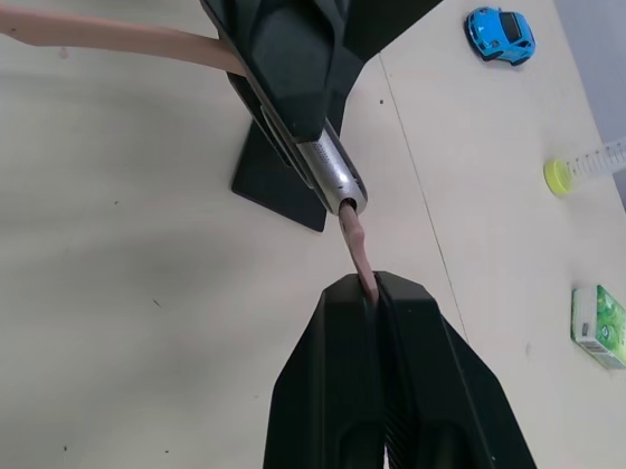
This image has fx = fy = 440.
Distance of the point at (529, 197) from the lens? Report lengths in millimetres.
399

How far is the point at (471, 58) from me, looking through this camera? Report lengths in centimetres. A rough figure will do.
40

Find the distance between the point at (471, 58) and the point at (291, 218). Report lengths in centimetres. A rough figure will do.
29

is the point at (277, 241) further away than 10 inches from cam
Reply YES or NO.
NO

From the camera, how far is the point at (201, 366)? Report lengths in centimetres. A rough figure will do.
18

